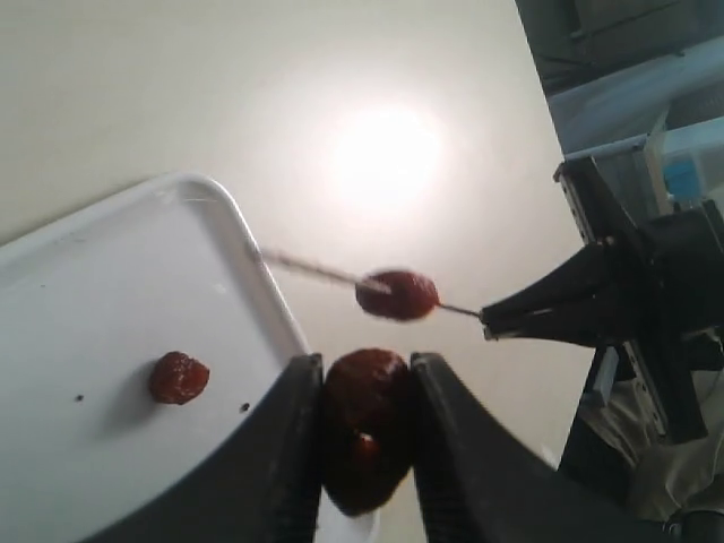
depth from camera for the loose date at (180, 378)
(in centimetres) 25.4 centimetres
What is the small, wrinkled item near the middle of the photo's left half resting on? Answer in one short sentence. The small wrinkled item is resting on a white tray.
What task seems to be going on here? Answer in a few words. Skewering small fruits on a stick
I'm trying to figure out if the spot at pixel (641, 171) or the spot at pixel (623, 371) is closer to the camera. Which? the spot at pixel (623, 371)
From where this photo was taken, how far away is the tray at (113, 293), in centimetres? 25.5 centimetres
What's the z-distance of the dark red date at (364, 425) from the camera, in centimetres? 9.9 centimetres
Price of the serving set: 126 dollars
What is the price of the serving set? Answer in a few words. 126 dollars
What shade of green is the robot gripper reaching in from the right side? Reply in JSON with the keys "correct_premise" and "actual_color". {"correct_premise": false, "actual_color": "black"}
